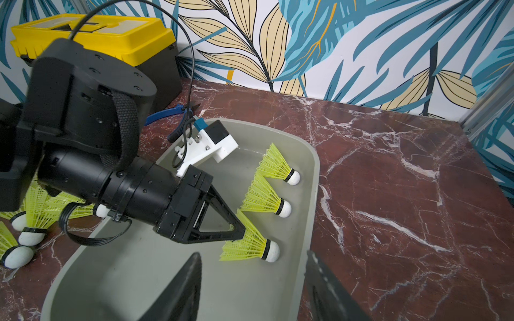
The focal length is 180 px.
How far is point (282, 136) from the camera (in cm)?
34.7
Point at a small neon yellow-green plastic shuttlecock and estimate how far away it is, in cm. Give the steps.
Location: (263, 201)
Endpoints: (248, 190), (291, 210)
Size in pixels = sqrt((291 - 248)^2 + (210 - 190)^2) = 47 px
Physical size: about 7.5 cm
Depth = focal length * physical size / size in pixels = 180 * 7.5 / 47 = 28.7 cm
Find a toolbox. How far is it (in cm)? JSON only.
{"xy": [136, 39], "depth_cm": 38.8}
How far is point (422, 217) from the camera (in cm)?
30.0
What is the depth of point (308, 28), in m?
0.463
